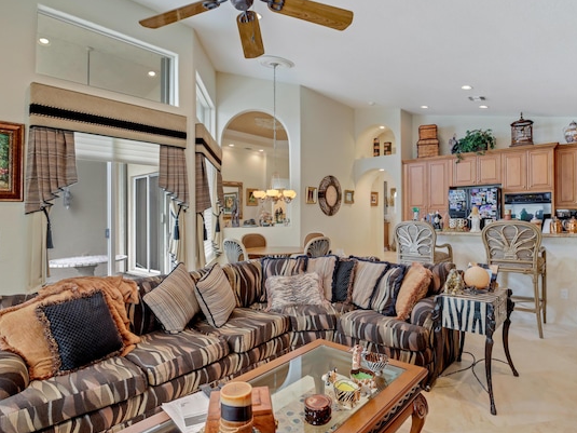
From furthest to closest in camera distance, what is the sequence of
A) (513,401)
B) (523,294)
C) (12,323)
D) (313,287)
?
(523,294) → (313,287) → (513,401) → (12,323)

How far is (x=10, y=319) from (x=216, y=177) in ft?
13.2

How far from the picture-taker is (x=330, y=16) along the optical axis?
7.79 ft

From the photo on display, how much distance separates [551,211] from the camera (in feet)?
18.0

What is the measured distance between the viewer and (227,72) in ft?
20.5

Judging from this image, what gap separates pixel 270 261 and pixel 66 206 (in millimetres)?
2219

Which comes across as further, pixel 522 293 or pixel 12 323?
pixel 522 293

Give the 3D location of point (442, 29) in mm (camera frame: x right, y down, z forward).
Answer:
(1428, -1727, 3233)

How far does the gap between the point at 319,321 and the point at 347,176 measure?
16.2 feet

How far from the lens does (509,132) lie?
6182 mm

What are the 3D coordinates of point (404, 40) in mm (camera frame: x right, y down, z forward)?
(1201, -1810, 3616)

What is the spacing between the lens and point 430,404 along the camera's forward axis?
2407mm

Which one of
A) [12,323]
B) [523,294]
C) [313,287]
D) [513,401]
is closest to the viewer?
[12,323]

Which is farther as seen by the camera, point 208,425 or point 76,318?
point 76,318

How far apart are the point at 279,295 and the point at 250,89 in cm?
426

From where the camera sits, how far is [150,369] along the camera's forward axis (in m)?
2.12

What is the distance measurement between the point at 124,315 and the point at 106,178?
223 cm

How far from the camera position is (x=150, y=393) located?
2.10m

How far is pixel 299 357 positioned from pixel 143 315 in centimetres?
123

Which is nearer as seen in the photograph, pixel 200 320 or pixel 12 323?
pixel 12 323

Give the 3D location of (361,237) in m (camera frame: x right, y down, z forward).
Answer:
(1.64, 0.46, 7.91)

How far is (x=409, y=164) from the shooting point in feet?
22.9

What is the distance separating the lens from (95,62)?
390cm
